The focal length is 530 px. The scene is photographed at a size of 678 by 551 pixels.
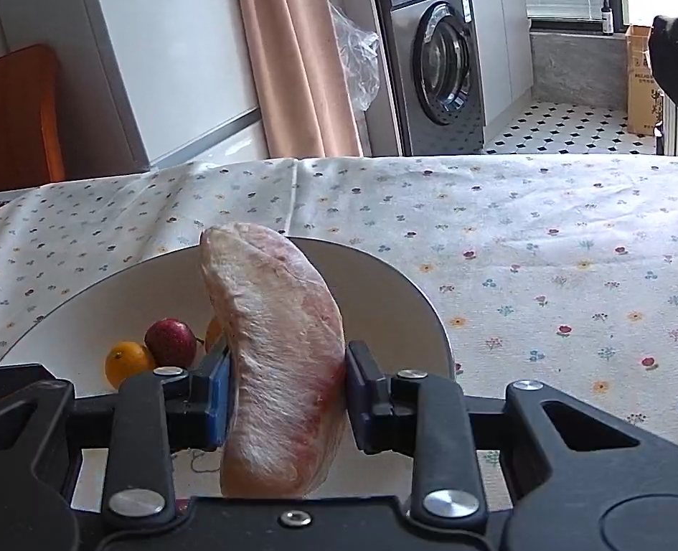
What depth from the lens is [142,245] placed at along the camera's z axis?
372mm

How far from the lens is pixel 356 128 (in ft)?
4.432

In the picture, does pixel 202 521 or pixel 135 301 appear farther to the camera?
pixel 135 301

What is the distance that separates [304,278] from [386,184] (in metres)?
0.268

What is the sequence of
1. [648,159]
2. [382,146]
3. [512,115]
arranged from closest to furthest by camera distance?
1. [648,159]
2. [382,146]
3. [512,115]

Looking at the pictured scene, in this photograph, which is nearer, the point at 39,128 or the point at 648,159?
the point at 648,159

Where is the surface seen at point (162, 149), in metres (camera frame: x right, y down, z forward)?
(-0.353, -0.250, 1.011)

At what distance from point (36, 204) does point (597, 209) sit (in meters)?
0.524

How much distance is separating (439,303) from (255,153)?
1.013 meters

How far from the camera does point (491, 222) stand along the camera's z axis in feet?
1.071

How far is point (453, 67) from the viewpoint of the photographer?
1799 millimetres

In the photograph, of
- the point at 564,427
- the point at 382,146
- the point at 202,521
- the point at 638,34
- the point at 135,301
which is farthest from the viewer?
the point at 638,34

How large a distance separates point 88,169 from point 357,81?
2.475 feet

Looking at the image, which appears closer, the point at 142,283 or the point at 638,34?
the point at 142,283

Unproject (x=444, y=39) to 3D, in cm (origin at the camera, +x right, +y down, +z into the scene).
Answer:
(38.3, -81.6, 172.0)

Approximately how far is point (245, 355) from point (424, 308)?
10.5 centimetres

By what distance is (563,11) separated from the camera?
2.289 meters

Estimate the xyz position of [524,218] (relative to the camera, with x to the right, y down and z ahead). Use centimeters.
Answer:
(11.7, -3.4, 32.3)

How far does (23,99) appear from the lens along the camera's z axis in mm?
961

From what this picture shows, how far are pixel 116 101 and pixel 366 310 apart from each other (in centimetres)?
89.0

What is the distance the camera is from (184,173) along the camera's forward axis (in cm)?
48.5

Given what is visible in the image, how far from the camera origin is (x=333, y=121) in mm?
1283

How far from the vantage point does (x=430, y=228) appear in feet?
1.105
